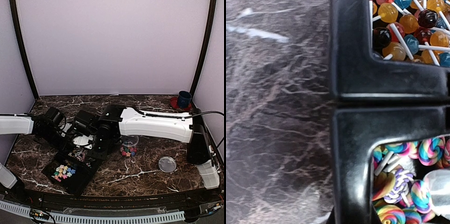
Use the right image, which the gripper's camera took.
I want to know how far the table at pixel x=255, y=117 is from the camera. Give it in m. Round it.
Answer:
0.12 metres
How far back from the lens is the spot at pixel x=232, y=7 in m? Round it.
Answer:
0.10 metres
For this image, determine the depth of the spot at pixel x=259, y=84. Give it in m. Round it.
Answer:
0.11 metres
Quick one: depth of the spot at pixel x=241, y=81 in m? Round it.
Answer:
0.11 metres
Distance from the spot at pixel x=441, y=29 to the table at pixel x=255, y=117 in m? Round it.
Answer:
0.15 metres
